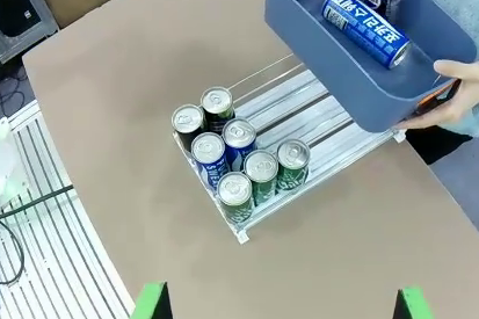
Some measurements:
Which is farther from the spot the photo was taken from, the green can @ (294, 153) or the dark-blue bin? The green can
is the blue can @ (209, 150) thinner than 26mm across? No
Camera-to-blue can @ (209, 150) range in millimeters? 628mm
